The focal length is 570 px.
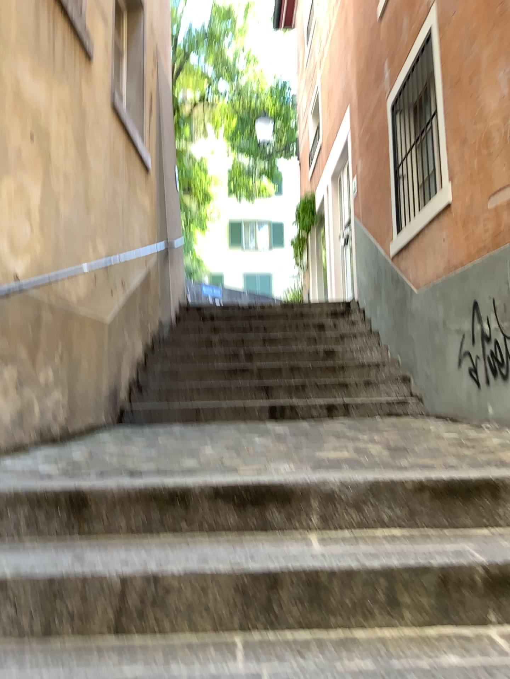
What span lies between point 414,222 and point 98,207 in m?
2.46

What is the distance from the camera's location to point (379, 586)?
4.53 feet

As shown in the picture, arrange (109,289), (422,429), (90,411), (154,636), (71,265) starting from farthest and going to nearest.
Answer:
(109,289) → (90,411) → (71,265) → (422,429) → (154,636)

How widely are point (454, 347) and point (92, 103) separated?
298 cm

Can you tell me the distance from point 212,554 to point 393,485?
581 millimetres

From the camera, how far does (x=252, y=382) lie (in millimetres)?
4836

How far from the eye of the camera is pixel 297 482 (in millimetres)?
1721

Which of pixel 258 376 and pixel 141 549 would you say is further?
pixel 258 376

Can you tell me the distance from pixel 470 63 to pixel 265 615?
3270mm

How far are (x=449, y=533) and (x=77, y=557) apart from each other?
1.02 metres

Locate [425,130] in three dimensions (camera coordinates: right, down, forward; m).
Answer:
(1.33, -1.64, 4.48)

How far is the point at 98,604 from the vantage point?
4.50 feet

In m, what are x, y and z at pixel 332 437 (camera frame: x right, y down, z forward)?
(0.37, 0.48, 2.73)

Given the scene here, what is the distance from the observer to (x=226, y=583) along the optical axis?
4.52 ft

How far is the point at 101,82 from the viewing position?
4.18 meters

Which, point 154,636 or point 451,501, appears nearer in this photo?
point 154,636

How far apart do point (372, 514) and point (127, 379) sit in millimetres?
3369

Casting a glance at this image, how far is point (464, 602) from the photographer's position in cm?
138

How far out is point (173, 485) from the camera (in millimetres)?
1709

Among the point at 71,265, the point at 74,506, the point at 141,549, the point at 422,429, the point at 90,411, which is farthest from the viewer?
the point at 90,411

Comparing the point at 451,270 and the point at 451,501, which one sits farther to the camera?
the point at 451,270

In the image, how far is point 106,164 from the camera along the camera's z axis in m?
4.38

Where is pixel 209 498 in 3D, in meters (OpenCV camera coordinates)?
(-0.14, 0.49, 1.71)
